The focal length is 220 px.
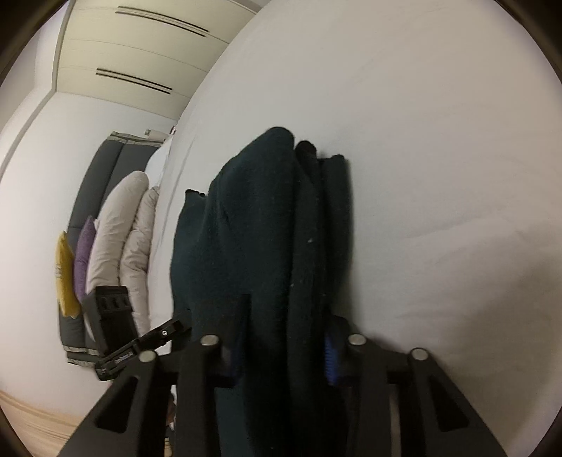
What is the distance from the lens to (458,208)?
0.226ft

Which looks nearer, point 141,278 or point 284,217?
point 284,217

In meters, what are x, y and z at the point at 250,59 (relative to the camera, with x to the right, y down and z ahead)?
(-0.070, -0.420, 0.360)

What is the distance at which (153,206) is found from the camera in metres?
0.91

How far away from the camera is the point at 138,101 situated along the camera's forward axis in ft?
5.42

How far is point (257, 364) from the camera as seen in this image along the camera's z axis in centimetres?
9.0

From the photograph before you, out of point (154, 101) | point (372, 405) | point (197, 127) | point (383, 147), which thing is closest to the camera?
point (372, 405)

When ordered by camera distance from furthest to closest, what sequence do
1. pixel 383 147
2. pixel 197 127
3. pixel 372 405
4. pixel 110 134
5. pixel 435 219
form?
1. pixel 110 134
2. pixel 197 127
3. pixel 383 147
4. pixel 435 219
5. pixel 372 405

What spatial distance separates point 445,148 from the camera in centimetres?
7.5

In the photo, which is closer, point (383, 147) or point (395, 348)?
point (395, 348)

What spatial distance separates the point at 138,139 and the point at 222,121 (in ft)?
6.22

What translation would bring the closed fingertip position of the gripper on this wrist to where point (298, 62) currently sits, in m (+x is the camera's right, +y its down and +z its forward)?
(0.021, -0.261, 0.069)

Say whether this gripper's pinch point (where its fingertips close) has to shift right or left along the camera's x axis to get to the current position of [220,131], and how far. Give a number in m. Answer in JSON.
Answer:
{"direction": "left", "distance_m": 0.110}

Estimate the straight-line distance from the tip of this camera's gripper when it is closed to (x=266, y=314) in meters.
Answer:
0.04

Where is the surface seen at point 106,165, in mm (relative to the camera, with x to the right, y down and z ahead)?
(-1489, -657, 1301)

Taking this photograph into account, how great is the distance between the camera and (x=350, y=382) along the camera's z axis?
0.207 ft

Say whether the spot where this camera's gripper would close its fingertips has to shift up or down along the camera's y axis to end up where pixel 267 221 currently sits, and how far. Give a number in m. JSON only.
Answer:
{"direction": "up", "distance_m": 0.047}

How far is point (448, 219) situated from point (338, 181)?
0.218 feet

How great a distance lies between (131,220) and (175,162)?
382 mm

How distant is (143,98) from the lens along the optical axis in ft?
5.40

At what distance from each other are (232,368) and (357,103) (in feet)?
0.56

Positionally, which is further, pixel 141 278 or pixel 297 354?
pixel 141 278

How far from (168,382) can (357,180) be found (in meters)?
0.14

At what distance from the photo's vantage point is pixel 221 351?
0.07 m

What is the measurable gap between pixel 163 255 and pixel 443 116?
2.037 feet

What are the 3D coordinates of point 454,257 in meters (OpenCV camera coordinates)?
(0.073, 0.006, 0.069)

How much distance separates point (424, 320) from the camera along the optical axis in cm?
7.4
